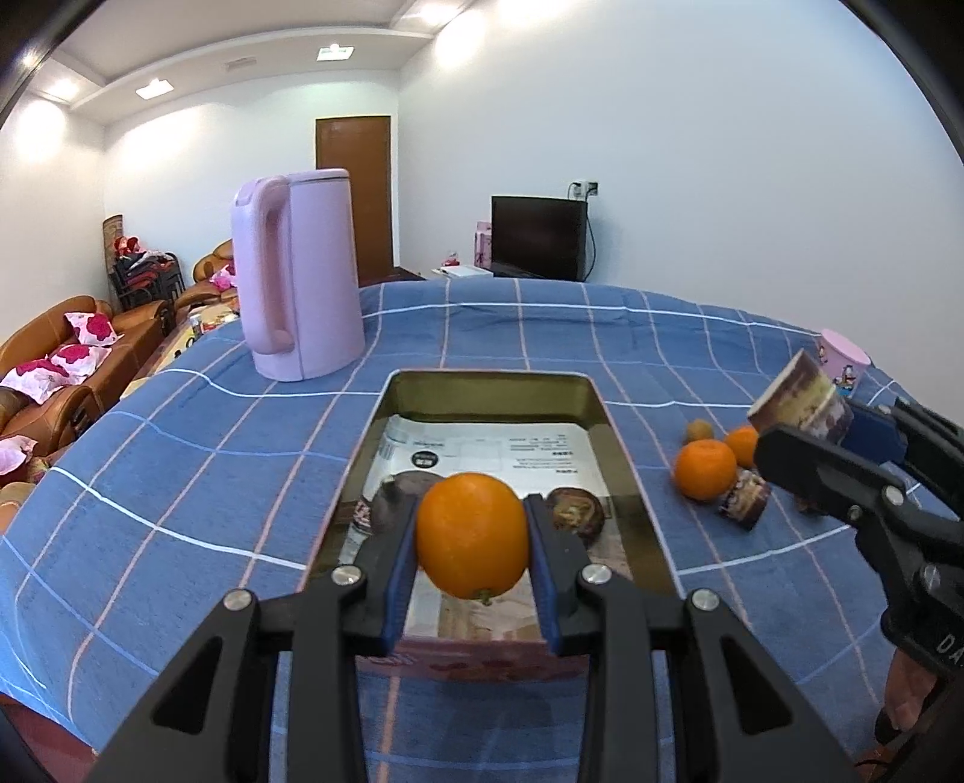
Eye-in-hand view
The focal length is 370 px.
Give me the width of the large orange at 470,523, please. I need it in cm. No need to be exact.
I'd say 3 centimetres.
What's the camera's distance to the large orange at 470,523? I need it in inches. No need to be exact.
4 inches from the camera.
